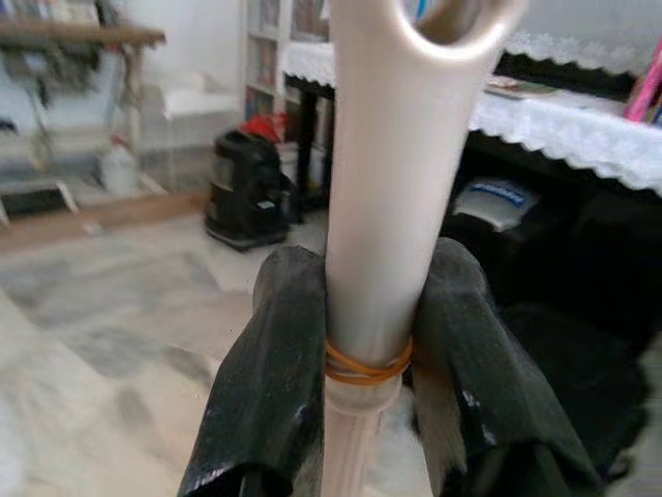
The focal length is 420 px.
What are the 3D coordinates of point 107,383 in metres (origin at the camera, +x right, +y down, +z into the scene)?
(-0.558, 0.328, 1.015)

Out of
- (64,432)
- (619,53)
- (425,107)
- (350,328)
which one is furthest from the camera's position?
(619,53)

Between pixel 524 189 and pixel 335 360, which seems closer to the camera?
pixel 335 360

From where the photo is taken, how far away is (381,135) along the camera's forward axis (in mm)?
64

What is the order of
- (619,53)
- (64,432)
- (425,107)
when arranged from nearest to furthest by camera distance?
(425,107), (64,432), (619,53)

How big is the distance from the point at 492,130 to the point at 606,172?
28.1 centimetres

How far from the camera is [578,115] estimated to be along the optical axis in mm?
965

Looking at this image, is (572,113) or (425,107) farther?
(572,113)

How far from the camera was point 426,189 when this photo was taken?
0.068 meters

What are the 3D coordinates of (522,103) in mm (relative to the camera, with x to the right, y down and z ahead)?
(454, -355, 1030)

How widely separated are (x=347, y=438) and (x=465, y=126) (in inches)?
3.33

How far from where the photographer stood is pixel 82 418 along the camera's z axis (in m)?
0.936

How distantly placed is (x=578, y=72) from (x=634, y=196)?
45.4 cm

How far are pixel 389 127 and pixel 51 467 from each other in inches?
42.88

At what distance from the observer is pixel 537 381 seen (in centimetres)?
6.7

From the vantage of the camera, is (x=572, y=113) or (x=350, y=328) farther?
(x=572, y=113)

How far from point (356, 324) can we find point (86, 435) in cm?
106.5

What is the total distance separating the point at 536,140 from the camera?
102.4 centimetres

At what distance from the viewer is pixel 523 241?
40.46 inches

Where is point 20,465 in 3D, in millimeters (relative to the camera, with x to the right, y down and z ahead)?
(-640, 437, 850)

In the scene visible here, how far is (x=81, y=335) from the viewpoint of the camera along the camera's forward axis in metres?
1.126

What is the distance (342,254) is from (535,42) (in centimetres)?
135.7

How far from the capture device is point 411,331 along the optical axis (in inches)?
3.57
